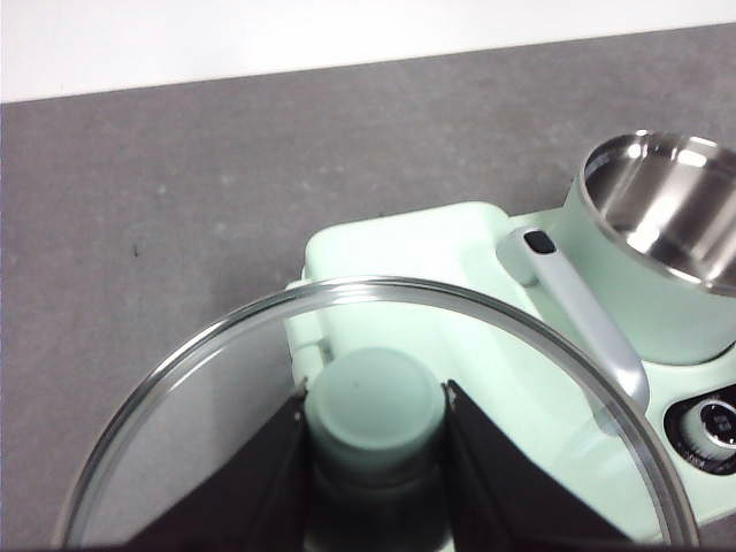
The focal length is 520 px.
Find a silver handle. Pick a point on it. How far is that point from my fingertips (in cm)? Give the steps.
Where the fingertips would meet: at (381, 402), depth ≈ 12.3 cm
Silver handle: at (527, 252), depth ≈ 34.1 cm
Forward = object depth - fingertip depth = 34.1 - 12.3 = 21.8 cm
Right of the fingertips ≈ 9.7 cm
Down from the fingertips ≈ -4.6 cm
Total distance = √(forward² + right² + down²) = √(21.8² + 9.7² + (-4.6)²) = 24.3 cm
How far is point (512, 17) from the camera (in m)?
0.744
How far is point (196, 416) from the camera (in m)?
0.167
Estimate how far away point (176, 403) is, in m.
0.165
